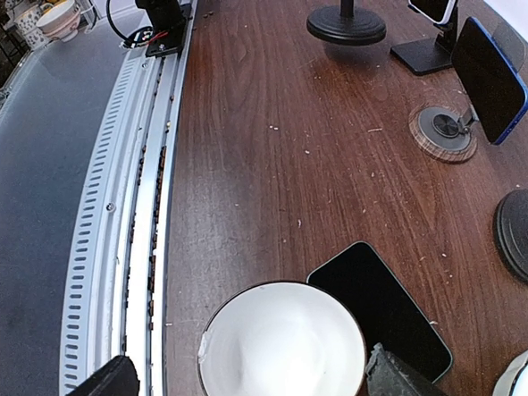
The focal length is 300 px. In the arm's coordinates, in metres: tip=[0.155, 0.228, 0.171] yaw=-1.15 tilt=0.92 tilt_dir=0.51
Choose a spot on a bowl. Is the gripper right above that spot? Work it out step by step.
Bowl: pixel (280, 358)
Where the gripper would land: (273, 368)
Gap right in the picture: about 0.005 m
Gap up in the picture: about 0.008 m
Picture right, in the arm's axes = (cos(yaw), sin(yaw)) = (cos(-1.15), sin(-1.15)) = (0.408, -0.913)
Picture up, in the arm's axes = (-sin(yaw), cos(yaw)) = (0.913, 0.408)
Move = gap right * picture right + gap up * picture up = 0.005 * (0.408, -0.913) + 0.008 * (0.913, 0.408) = (0.009, -0.001) m
New position = tip + move = (0.155, 0.228) + (0.009, -0.001) = (0.164, 0.227) m
Length of the move = sqrt(0.009^2 + (-0.001)^2) = 0.009 m
Lined up (within 0.02 m)? 0.009 < 0.02, so yes
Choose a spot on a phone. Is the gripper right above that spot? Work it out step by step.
Phone: pixel (383, 308)
Where the gripper would land: (273, 368)
Gap right in the picture: about 0.095 m
Gap up in the picture: about 0.042 m
Picture right, in the arm's axes = (cos(yaw), sin(yaw)) = (cos(-1.15), sin(-1.15)) = (0.408, -0.913)
Picture up, in the arm's axes = (-sin(yaw), cos(yaw)) = (0.913, 0.408)
Move = gap right * picture right + gap up * picture up = 0.095 * (0.408, -0.913) + 0.042 * (0.913, 0.408) = (0.077, -0.070) m
New position = tip + move = (0.155, 0.228) + (0.077, -0.070) = (0.232, 0.158) m
Length of the move = sqrt(0.077^2 + (-0.070)^2) = 0.104 m
Lined up (within 0.02 m)? 0.104 >= 0.02, so no
